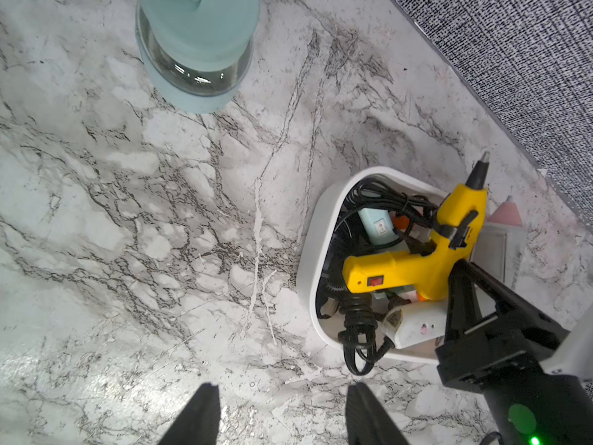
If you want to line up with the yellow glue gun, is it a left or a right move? right
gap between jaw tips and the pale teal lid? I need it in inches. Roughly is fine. 7 inches
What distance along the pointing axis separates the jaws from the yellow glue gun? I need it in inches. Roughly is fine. 6 inches
